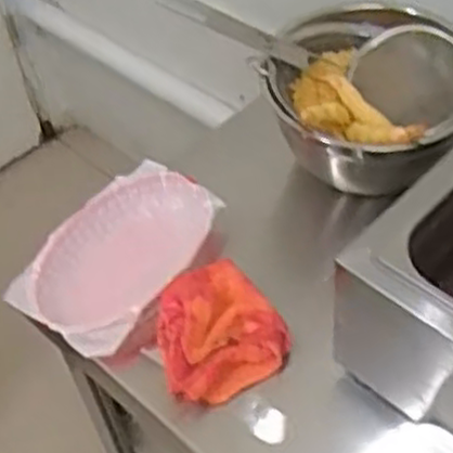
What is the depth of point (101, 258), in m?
0.822
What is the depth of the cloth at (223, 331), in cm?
77.8
